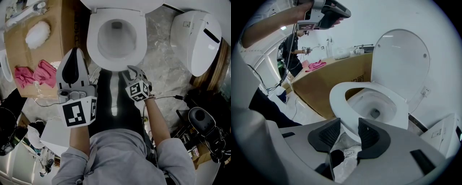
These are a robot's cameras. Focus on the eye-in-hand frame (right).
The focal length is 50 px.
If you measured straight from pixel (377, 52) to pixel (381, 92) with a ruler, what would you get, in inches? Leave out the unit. 10.8
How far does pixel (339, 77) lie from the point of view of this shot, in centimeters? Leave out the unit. 38.9
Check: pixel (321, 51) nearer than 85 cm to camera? no
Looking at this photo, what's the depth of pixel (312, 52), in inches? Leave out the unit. 85.9
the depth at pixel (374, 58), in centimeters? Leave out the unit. 33.6
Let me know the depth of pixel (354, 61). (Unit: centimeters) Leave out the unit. 38.5
